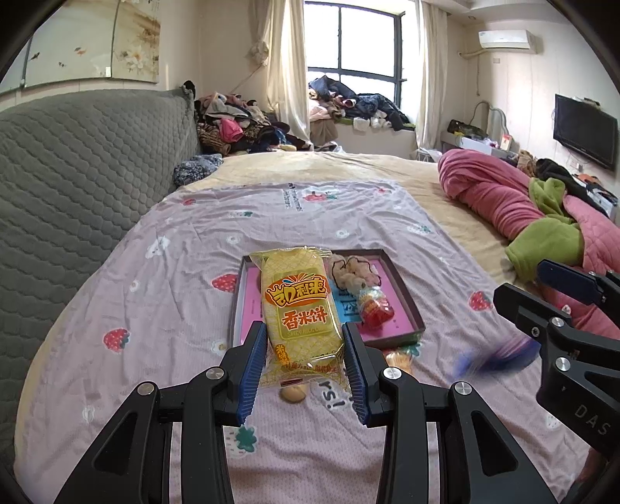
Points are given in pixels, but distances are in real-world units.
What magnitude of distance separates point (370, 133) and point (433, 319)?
2.770 m

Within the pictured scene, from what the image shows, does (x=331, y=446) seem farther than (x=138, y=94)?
No

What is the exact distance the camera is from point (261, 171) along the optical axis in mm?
1153

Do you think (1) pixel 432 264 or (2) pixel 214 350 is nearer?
(2) pixel 214 350

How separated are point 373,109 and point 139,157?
2.631 m

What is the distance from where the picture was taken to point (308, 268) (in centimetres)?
14.2

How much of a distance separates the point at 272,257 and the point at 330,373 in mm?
77

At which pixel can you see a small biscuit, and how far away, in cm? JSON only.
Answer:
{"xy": [293, 393], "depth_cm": 27.9}

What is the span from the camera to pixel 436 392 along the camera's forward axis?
0.070 m

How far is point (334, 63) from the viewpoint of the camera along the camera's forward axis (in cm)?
241.8

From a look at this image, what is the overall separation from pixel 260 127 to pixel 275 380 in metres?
1.975

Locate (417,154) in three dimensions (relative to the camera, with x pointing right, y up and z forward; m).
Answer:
(1.362, 1.357, 2.480)

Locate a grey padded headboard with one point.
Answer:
(77,174)

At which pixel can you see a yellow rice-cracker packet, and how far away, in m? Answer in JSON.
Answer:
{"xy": [297, 310], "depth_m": 0.125}

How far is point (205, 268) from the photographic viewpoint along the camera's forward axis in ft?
1.636

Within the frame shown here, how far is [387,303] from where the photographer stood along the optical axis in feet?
1.173

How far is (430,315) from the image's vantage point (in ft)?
1.307

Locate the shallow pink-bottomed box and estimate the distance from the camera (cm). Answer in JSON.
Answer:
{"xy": [406, 306], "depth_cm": 40.7}

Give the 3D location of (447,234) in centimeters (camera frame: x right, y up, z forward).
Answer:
(41.2, 9.2, 60.7)

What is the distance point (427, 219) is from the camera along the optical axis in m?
0.691

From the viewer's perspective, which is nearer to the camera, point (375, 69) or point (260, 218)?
point (260, 218)

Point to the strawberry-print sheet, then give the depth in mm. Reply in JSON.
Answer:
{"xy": [174, 271], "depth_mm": 486}
